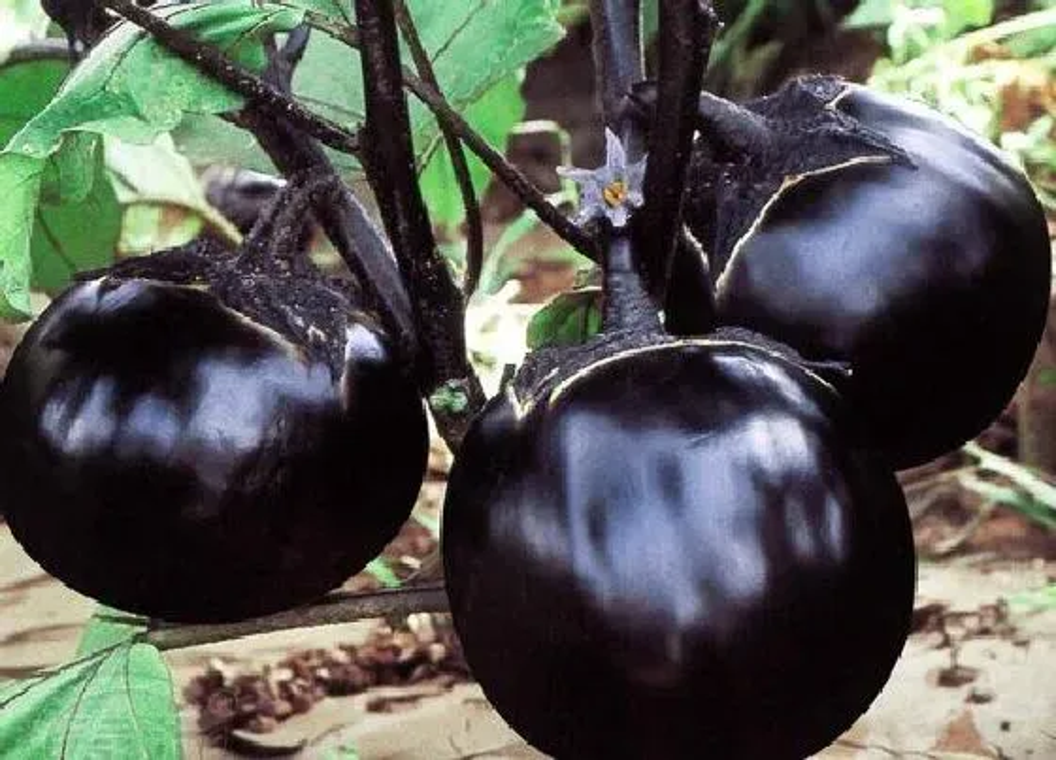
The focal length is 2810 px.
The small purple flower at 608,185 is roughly 2.7 centimetres across.
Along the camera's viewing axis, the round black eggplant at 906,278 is 84.5 centimetres out.
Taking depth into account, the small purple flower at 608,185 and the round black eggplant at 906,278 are 9.4 centimetres apart.
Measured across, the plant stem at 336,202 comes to 1.3 centimetres.
